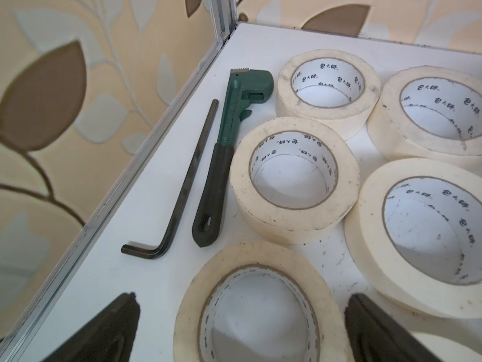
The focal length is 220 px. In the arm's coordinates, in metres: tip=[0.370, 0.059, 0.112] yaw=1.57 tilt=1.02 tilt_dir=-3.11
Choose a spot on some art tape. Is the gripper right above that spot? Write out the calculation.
Art tape: at (293, 221)
Going straight down, the gripper lands at: (251, 312)
Gap right in the image ≈ 0.038 m
Gap up in the image ≈ 0.059 m
Image right, in the arm's axes = (cos(yaw), sin(yaw)) = (cos(1.57), sin(1.57)) = (0.001, 1.000)
Image up, in the arm's axes = (-sin(yaw), cos(yaw)) = (-1.000, 0.001)
Move = gap right × image right + gap up × image up = 0.038 × (0.001, 1.000) + 0.059 × (-1.000, 0.001) = (-0.059, 0.038) m
Goal = tip + move = (0.370, 0.059) + (-0.059, 0.038) = (0.311, 0.097) m
Length of the move = √((-0.059)² + 0.038²) = 0.070 m
Lined up (within 0.02 m)? 0.070 ≥ 0.02, so no
